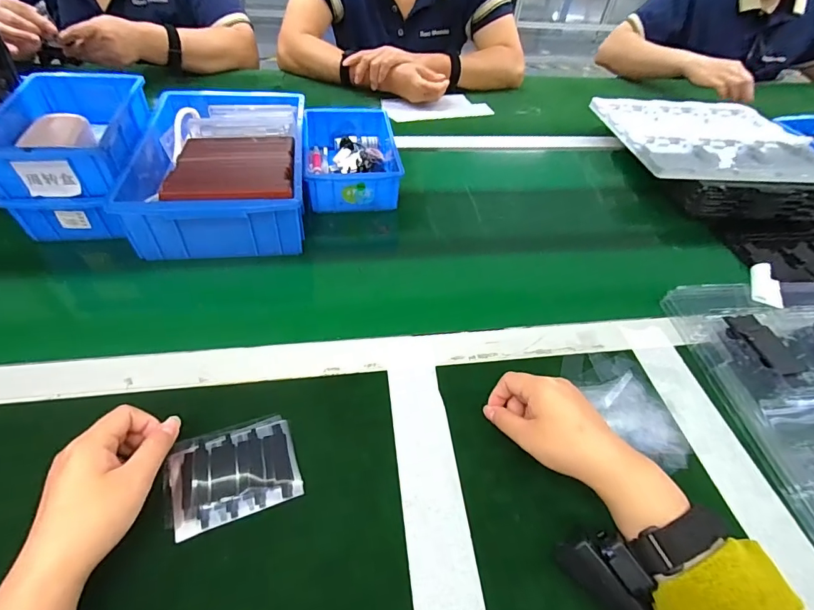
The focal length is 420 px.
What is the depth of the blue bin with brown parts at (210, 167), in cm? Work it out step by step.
Endpoints: (108, 199), (303, 197)
Physical size ≈ 26.9 cm
Size in pixels = sqrt((303 - 108)^2 + (199 - 197)^2) = 195 px
Depth = focal length * physical size / size in pixels = 420 * 26.9 / 195 = 57.9 cm
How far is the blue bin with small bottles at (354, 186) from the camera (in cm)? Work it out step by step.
Endpoints: (353, 108), (353, 212)
Physical size ≈ 15.9 cm
Size in pixels = 212 - 108 = 104 px
Depth = focal length * physical size / size in pixels = 420 * 15.9 / 104 = 64.2 cm
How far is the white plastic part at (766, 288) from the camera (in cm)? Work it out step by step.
Endpoints: (761, 262), (769, 306)
Physical size ≈ 5.3 cm
Size in pixels = sqrt((769 - 761)^2 + (306 - 262)^2) = 45 px
Depth = focal length * physical size / size in pixels = 420 * 5.3 / 45 = 49.5 cm
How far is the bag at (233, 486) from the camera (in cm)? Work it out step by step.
Endpoints: (166, 494), (296, 458)
Physical size ≈ 11.1 cm
Size in pixels = sqrt((296 - 166)^2 + (494 - 458)^2) = 135 px
Depth = focal length * physical size / size in pixels = 420 * 11.1 / 135 = 34.5 cm
